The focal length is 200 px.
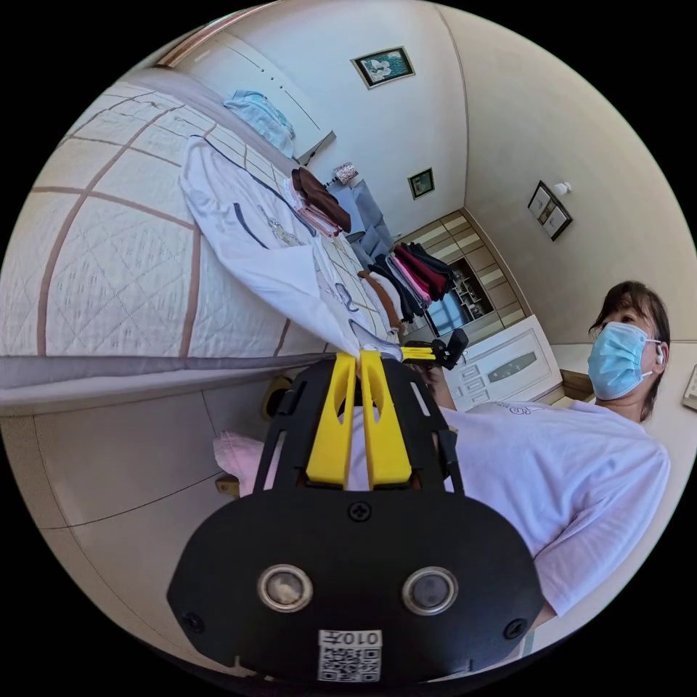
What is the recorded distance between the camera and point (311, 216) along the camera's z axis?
0.67 m

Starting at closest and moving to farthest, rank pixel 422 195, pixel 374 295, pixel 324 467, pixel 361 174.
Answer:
pixel 324 467
pixel 374 295
pixel 361 174
pixel 422 195

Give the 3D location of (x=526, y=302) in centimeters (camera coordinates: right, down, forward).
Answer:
(325.4, -99.3, 288.1)

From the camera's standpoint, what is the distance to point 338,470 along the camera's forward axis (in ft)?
0.21

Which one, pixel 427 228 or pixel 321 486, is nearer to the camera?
pixel 321 486

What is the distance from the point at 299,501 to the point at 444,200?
447.2 centimetres

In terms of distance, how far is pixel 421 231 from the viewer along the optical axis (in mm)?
3605

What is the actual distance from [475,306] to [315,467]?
443.3 centimetres

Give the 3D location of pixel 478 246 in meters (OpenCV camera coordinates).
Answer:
(2.506, -2.159, 3.227)

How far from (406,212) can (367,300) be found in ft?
10.69

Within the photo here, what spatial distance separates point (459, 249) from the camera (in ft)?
11.10

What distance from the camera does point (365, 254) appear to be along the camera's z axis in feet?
9.09

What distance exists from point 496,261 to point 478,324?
4.369 ft

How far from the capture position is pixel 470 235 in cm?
324.8

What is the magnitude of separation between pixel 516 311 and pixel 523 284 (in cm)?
52.6

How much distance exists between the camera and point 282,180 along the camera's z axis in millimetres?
690

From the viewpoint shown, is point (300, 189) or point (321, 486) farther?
point (300, 189)

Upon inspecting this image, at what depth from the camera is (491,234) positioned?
2.91 meters

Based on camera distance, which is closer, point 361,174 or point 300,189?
point 300,189

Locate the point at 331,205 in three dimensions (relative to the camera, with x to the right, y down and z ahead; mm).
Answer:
(-83, -621, 705)

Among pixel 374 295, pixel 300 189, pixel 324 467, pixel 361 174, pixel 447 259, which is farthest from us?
pixel 447 259

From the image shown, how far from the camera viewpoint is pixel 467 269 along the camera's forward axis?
3476 mm

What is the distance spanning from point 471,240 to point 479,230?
29.8 centimetres
